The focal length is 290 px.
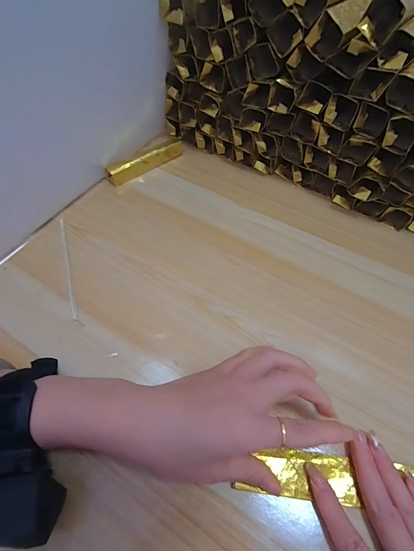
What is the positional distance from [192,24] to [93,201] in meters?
0.224

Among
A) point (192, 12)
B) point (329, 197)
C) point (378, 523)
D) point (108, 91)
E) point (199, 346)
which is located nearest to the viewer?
point (378, 523)

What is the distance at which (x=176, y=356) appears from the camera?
0.254 metres

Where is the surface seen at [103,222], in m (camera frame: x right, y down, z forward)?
(-0.122, -0.063, 0.343)

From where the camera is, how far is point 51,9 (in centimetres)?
36.8

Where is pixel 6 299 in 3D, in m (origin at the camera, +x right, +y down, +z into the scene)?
(-0.196, 0.023, 0.283)

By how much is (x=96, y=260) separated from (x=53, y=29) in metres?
0.317

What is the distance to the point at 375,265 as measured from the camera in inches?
12.41

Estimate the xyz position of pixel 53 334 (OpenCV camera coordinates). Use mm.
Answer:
(-138, 53, 262)

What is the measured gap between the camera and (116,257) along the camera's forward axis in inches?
12.32

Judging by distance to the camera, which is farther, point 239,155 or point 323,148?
point 239,155

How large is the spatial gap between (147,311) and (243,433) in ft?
0.470

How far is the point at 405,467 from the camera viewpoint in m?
0.209

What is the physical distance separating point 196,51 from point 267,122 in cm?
11.7

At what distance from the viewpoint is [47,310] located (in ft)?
0.909

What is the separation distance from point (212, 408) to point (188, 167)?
0.326 metres

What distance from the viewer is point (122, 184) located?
380 mm

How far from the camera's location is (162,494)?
196 mm

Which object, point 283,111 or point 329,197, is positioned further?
point 329,197

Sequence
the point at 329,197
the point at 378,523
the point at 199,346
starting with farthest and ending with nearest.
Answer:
the point at 329,197 > the point at 199,346 > the point at 378,523

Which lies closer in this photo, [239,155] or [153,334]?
[153,334]

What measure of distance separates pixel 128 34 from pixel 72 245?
38.8cm

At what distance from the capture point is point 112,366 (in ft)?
0.811
